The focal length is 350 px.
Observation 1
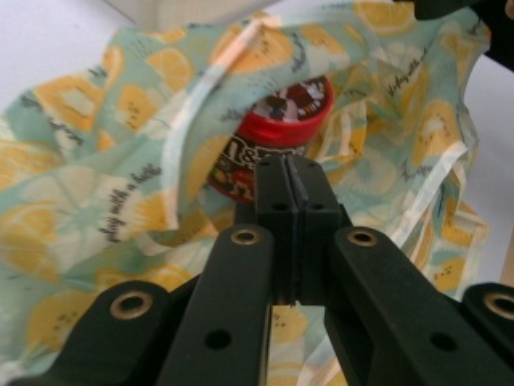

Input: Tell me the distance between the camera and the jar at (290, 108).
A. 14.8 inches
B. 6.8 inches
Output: B.
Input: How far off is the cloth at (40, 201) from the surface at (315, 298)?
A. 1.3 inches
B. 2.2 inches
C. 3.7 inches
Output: C.
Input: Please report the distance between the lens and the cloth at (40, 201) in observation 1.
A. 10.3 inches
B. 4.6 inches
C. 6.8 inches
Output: B.
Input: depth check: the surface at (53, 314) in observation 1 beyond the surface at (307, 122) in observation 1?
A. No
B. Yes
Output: A.
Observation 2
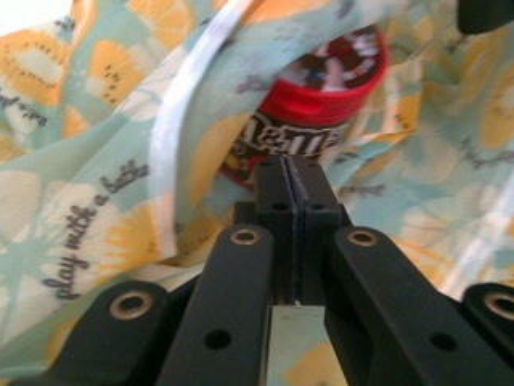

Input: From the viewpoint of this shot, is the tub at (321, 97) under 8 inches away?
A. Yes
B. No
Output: A.
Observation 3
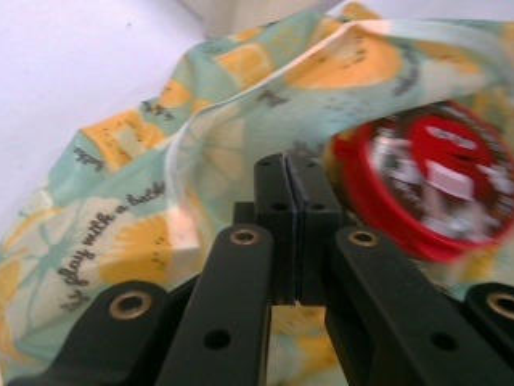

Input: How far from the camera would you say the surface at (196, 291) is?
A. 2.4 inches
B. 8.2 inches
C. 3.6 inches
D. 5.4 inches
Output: A.
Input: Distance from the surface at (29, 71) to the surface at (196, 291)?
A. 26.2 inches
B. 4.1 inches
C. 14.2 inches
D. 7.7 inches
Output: D.
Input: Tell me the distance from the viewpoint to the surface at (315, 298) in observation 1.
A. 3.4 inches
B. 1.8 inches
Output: A.
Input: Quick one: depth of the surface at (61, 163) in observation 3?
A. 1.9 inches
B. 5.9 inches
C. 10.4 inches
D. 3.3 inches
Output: B.
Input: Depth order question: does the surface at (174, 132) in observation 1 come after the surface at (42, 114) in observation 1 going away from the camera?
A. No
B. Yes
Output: A.
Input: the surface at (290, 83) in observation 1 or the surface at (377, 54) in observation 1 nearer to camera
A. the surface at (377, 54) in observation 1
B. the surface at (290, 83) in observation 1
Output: B.
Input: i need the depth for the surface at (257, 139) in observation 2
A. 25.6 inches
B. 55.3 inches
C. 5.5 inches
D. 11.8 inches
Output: C.
